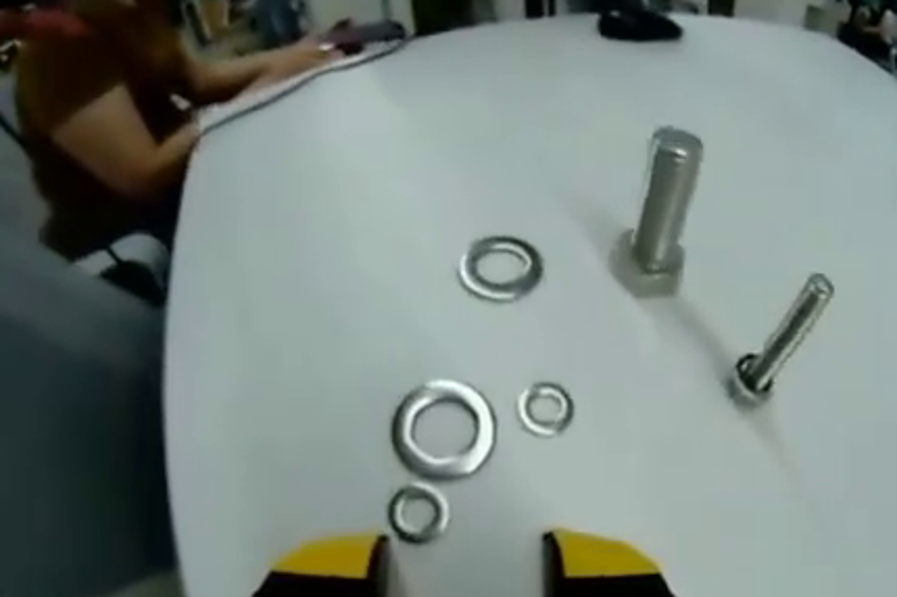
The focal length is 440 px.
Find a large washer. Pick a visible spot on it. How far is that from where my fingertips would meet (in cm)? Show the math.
Where the fingertips would meet: pixel (462, 543), depth ≈ 12.5 cm
Large washer: pixel (499, 268), depth ≈ 18.9 cm
Forward = object depth − fingertip depth = 18.9 − 12.5 = 6.4 cm
Right of the fingertips ≈ 1.8 cm
Down from the fingertips ≈ -9.3 cm
Straight-line distance = √(forward² + right² + down²) = √(6.4² + 1.8² + (-9.3)²) = 11.4 cm
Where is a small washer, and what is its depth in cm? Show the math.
Location: (547, 408)
Opposite edges: (518, 409), (572, 409)
Size in the image = 572 − 518 = 54 px
Real size ≈ 1.9 cm
Distance = focal length × real size ÷ size in the image = 440 × 1.9 ÷ 54 = 15.5 cm
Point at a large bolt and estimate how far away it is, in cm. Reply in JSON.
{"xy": [664, 207], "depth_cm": 14.1}
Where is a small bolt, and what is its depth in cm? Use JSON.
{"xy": [781, 339], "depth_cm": 11.3}
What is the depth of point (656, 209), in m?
0.144
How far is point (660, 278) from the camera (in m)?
0.163
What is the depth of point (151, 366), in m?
0.223
